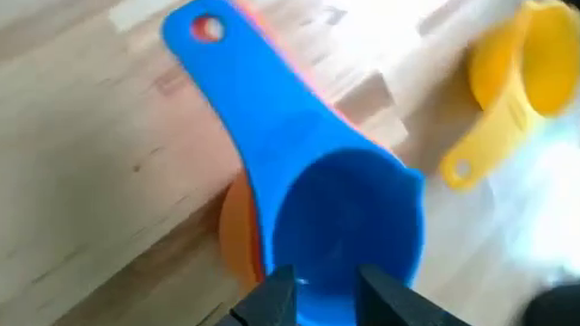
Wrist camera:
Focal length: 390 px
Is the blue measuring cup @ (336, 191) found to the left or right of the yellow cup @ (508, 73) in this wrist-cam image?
left

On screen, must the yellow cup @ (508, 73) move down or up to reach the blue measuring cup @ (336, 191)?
down

